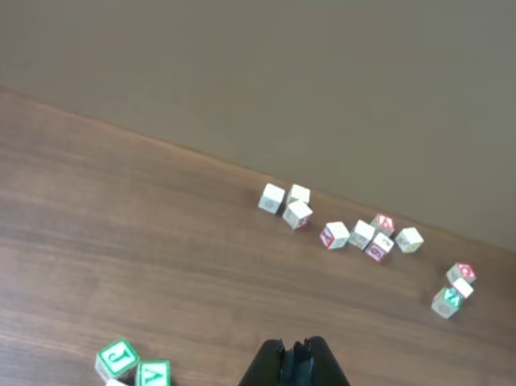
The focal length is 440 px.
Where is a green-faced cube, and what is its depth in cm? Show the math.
Location: (116, 361)
Edges: (96, 357), (138, 362)
Apparent size = sqrt((138 - 96)**2 + (362 - 357)**2) = 42 px
Real size ~ 4.0 cm
Distance = focal length * real size / apparent size = 440 * 4.0 / 42 = 41.9 cm
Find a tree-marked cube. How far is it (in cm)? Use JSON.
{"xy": [273, 193], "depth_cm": 67.5}
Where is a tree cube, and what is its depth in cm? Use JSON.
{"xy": [408, 239], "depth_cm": 73.1}
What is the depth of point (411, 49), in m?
0.599
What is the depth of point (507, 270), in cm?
82.2
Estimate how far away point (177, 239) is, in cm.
58.5
